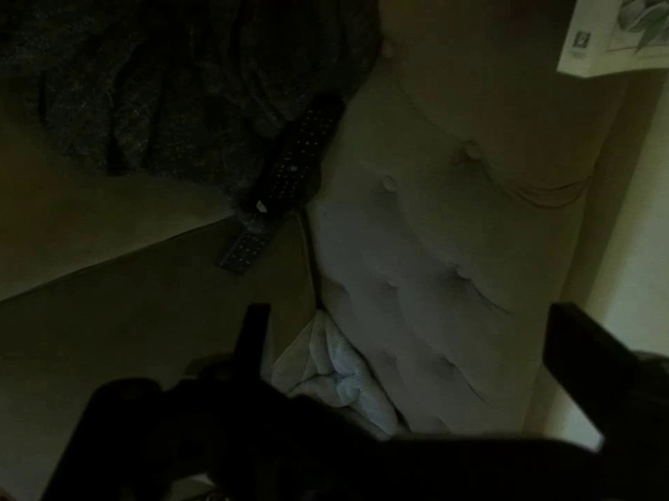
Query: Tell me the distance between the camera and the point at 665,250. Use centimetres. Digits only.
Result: 50.6
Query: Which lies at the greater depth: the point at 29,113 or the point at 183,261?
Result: point at 183,261
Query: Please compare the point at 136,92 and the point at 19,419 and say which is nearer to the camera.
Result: point at 136,92
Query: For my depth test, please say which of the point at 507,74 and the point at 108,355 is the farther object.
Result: point at 108,355
